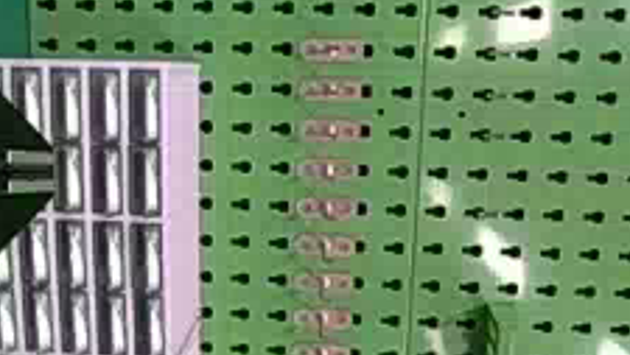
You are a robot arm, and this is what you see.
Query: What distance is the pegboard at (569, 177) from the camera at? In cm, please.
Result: 76.2 cm or so.
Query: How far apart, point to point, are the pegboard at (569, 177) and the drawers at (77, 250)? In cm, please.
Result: roughly 58.9 cm
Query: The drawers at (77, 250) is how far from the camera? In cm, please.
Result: 63.4 cm.
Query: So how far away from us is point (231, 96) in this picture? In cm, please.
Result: Around 75.5 cm.
